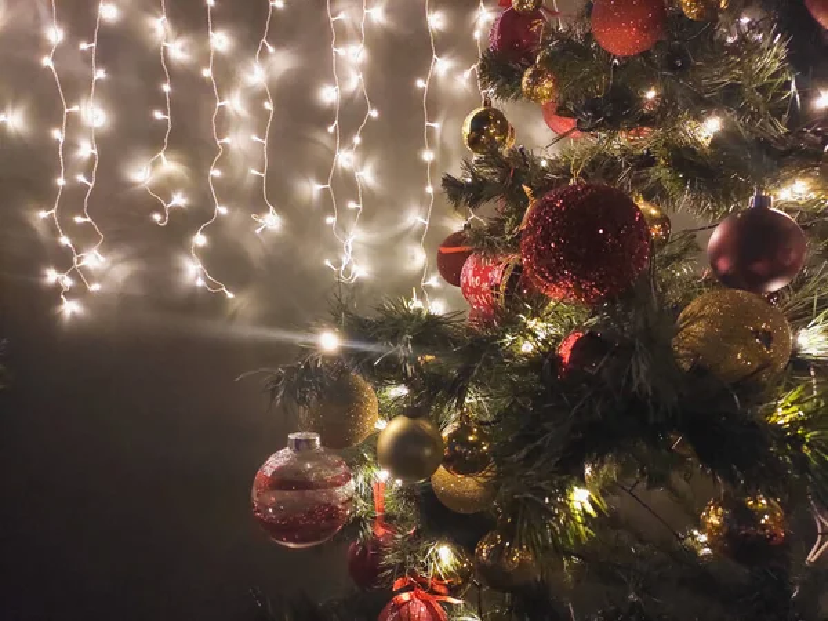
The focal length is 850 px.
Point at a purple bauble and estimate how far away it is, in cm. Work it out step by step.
Pixel: (758, 249)
Edges: (711, 264), (803, 233)
Size in pixels = √((803 - 711)² + (264 - 233)²) = 97 px
True size ≈ 7.1 cm
Distance = focal length · true size / size in pixels = 850 · 7.1 / 97 = 62.2 cm
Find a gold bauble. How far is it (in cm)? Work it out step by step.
Pixel: (733, 337)
Edges: (678, 327), (791, 347)
Size in pixels = √((791 - 678)² + (347 - 327)²) = 115 px
True size ≈ 7.9 cm
Distance = focal length · true size / size in pixels = 850 · 7.9 / 115 = 58.4 cm
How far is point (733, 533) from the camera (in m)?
0.59
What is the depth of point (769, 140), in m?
0.68
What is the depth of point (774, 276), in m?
0.62
